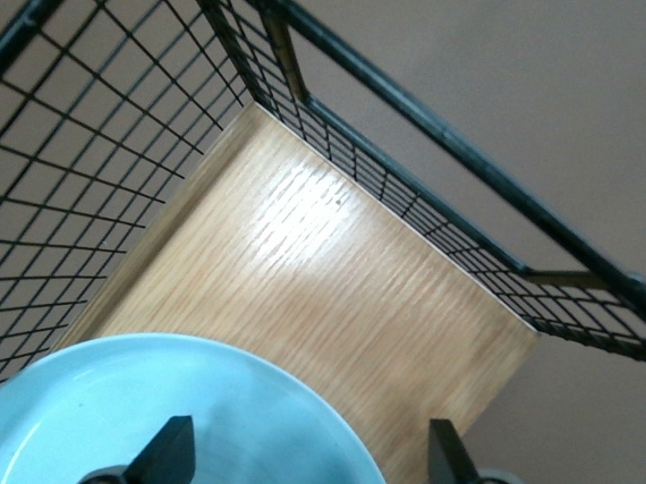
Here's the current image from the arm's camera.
**how much to nudge the hand left or right for the plate at pixel (92,421)
In m, please.**
left 0.090 m

**In the direction the fingers point, how far is the plate at pixel (92,421) ahead of the jaws? In m, please.**
about 0.012 m

